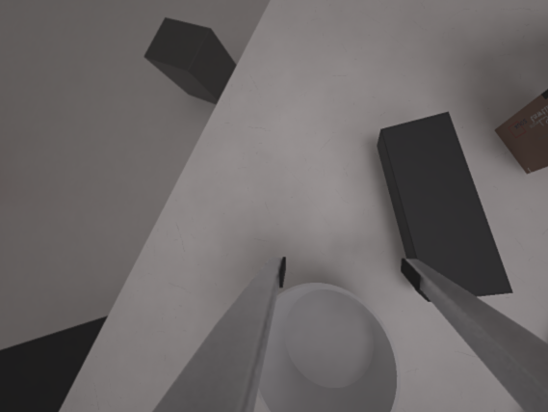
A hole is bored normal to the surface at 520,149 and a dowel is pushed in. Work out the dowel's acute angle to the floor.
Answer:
~0°
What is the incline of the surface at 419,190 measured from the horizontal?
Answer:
~0°
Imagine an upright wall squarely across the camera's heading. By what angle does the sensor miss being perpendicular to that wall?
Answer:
~21°
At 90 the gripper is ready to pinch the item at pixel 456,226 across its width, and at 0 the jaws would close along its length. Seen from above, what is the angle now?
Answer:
~80°
